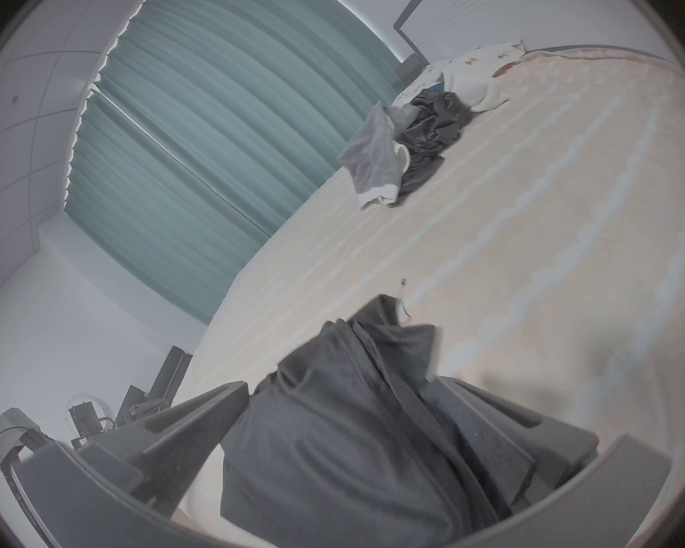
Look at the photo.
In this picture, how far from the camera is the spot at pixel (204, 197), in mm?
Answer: Roughly 1462 millimetres.
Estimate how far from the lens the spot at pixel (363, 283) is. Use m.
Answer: Roughly 0.269 metres.
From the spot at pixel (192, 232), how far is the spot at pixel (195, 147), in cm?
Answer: Roughly 76.5 centimetres.
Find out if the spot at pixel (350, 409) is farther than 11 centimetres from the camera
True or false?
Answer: True.
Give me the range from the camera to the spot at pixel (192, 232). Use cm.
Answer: Roughly 161.4 centimetres.
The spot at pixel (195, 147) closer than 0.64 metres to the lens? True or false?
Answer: False.
